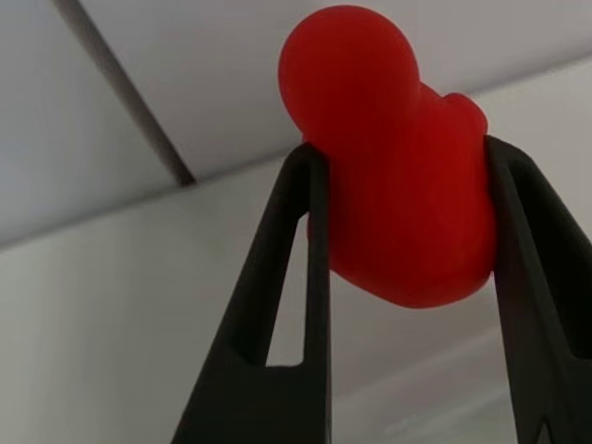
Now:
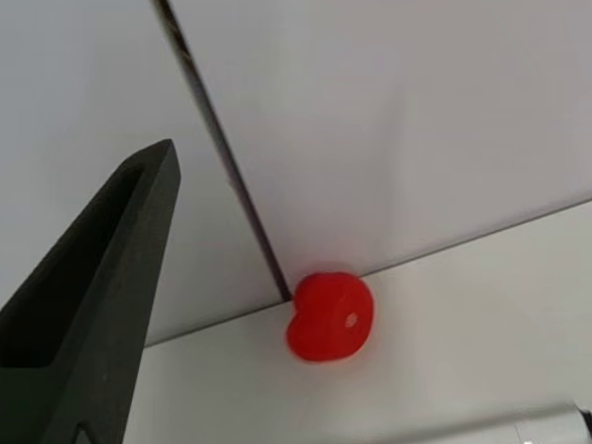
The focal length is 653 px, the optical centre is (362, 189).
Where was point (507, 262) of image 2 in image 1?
[551, 126]
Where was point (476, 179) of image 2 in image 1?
out of view
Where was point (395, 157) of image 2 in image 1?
out of view
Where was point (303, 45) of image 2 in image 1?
out of view
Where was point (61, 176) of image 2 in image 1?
out of view
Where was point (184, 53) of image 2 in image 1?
out of view
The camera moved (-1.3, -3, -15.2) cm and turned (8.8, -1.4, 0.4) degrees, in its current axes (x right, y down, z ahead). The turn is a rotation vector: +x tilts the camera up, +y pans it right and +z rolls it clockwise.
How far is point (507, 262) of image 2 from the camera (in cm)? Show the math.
Match in image 1: (551, 126)
Lens distortion: small
Corrected for the turn = (551, 126) rotated by (-8.8, 1.4, -0.4) degrees = (568, 225)
Parallax in x = 568 − 507 = 61 px
Pixels from centre = 568 − 362 = 206 px
Depth = (focal length × move right − pixels from centre × move ahead) ÷ parallax = (653 × (-1.3) − 206 × (-15.2)) ÷ 61 = (-848.9 − (-3131.2)) ÷ 61 = 2282.3 ÷ 61 = 37.4 cm
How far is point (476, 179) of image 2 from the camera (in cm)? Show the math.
Match in image 1: out of view, so can't triangulate
Estimated depth ≈ 35.2 cm
